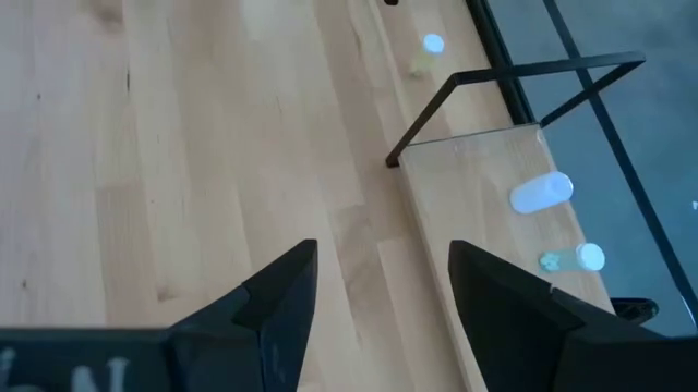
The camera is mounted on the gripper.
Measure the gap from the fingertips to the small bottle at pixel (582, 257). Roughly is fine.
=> 0.32 m, roughly.
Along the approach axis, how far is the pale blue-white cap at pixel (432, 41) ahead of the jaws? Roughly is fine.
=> Close to 0.37 m.
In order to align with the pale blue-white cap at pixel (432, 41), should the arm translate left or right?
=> Right, that's it.
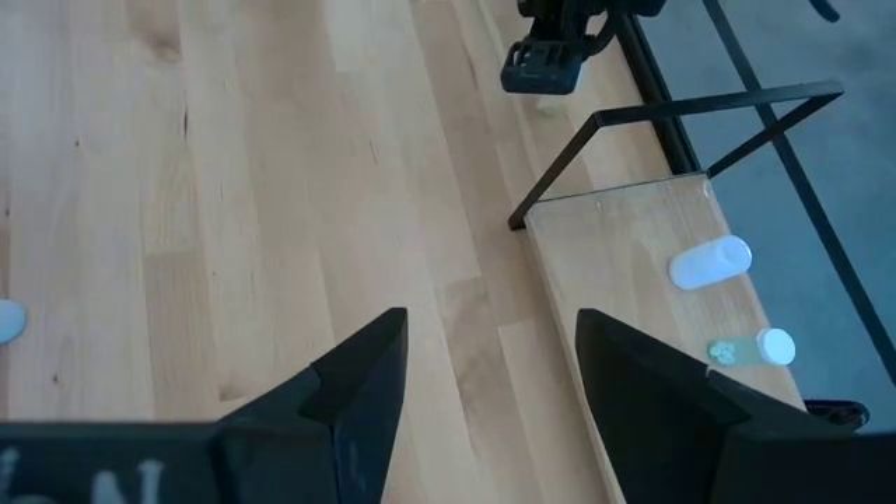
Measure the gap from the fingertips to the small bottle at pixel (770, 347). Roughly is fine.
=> 0.33 m, roughly.
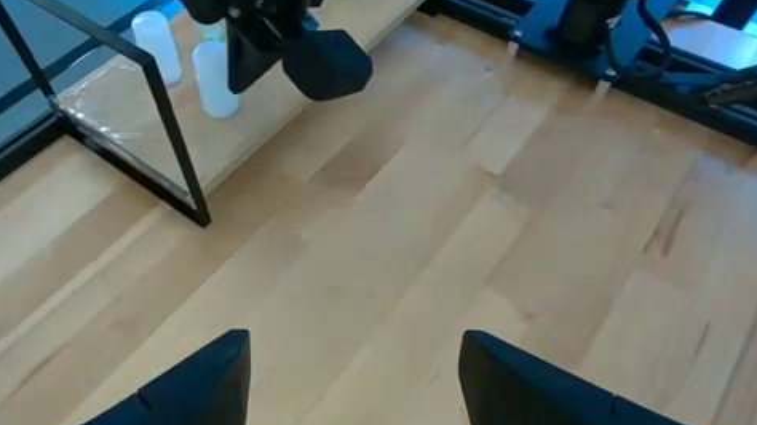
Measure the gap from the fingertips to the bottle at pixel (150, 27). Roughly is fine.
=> 0.45 m, roughly.
